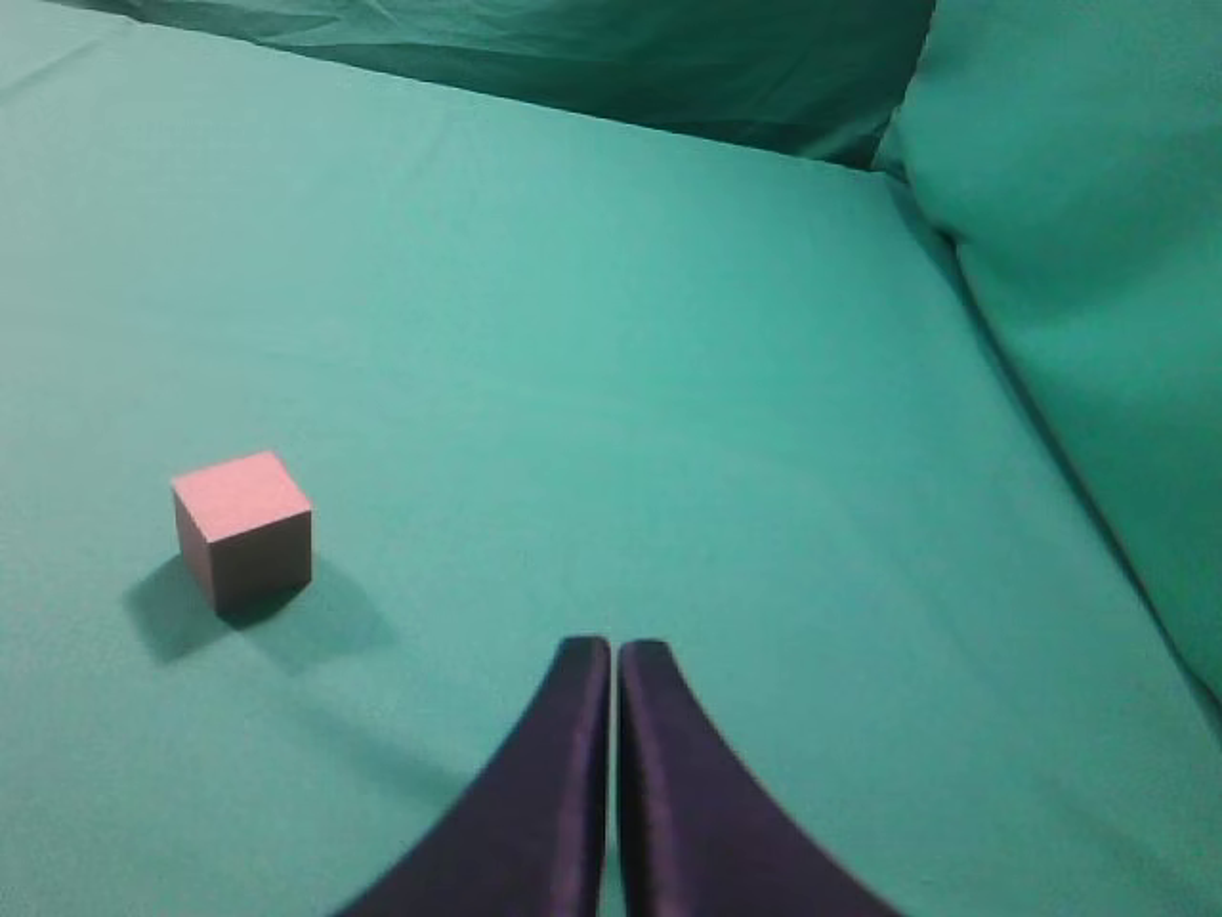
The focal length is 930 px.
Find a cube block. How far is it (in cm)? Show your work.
Pixel: (243, 528)
Edge pixels: (227, 463), (267, 598)
Apparent size = sqrt((267 - 227)^2 + (598 - 463)^2) = 141 px
Physical size: about 4.2 cm
Distance = focal length * physical size / apparent size = 930 * 4.2 / 141 = 27.7 cm
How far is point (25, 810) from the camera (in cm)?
22.3
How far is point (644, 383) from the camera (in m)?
0.406
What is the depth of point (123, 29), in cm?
65.4
